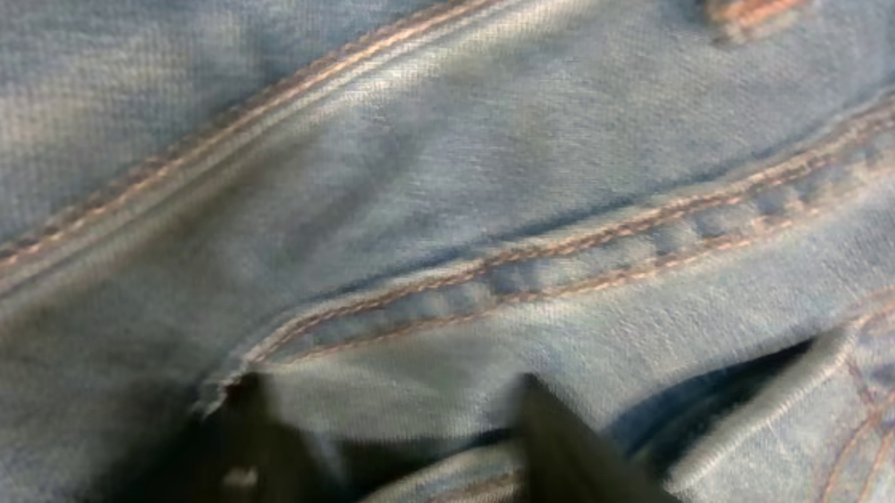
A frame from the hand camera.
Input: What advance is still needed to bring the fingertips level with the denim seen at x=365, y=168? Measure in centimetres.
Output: 2.4 cm
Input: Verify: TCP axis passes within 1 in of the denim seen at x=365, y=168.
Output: nope
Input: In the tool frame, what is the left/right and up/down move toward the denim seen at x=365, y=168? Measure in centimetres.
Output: 0.5 cm to the left and 3.6 cm up
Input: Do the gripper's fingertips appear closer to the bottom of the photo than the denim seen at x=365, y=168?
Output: yep
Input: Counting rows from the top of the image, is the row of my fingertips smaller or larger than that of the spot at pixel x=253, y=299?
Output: larger
